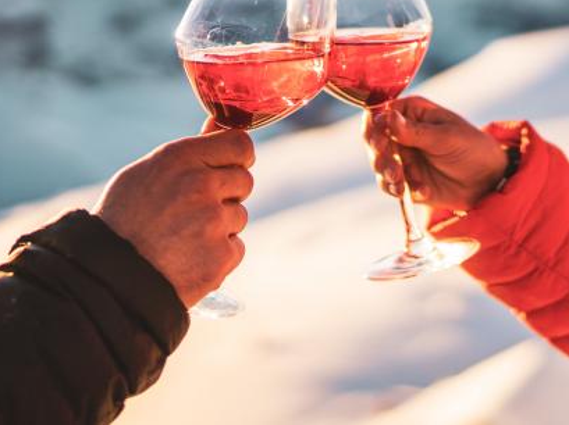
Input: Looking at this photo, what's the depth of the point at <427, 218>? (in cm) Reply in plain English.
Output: Along the camera's viewing axis, the point at <427, 218> is 92.9cm out.
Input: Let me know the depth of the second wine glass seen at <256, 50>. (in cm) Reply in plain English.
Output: The second wine glass seen at <256, 50> has a depth from the camera of 73.4cm.
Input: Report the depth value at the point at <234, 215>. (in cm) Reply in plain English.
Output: The point at <234, 215> has a depth from the camera of 68.5cm.
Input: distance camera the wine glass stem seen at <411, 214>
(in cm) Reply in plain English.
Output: The wine glass stem seen at <411, 214> sits 88.7cm from the camera.
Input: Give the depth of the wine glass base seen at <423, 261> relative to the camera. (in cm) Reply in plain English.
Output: Along the camera's viewing axis, the wine glass base seen at <423, 261> is 86.8cm out.
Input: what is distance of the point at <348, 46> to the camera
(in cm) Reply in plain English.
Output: The estimated depth of the point at <348, 46> from the camera is 82.0cm.
